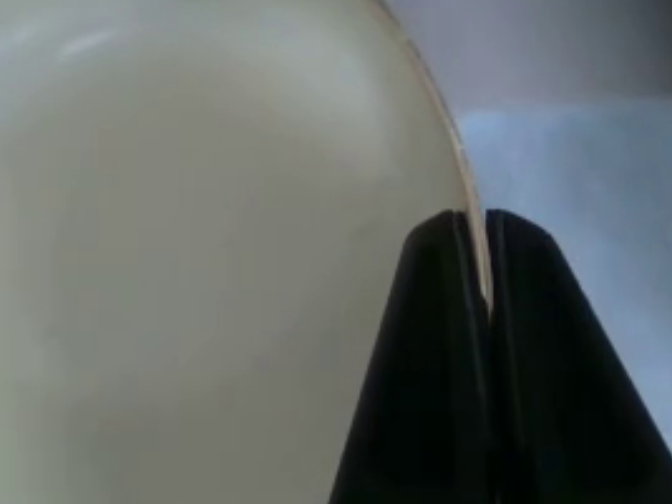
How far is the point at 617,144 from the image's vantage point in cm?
59.5

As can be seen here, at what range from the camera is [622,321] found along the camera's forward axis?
2.003 feet

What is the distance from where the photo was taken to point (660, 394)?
24.03 inches

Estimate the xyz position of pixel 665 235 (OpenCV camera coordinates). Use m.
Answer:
(0.247, -0.012, 0.595)

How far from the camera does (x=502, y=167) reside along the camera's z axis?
2.020 feet

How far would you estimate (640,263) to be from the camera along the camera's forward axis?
601 millimetres

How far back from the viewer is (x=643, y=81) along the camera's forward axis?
0.581m

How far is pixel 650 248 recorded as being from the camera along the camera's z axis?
59.8cm

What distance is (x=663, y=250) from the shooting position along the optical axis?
0.597m

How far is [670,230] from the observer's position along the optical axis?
593 millimetres
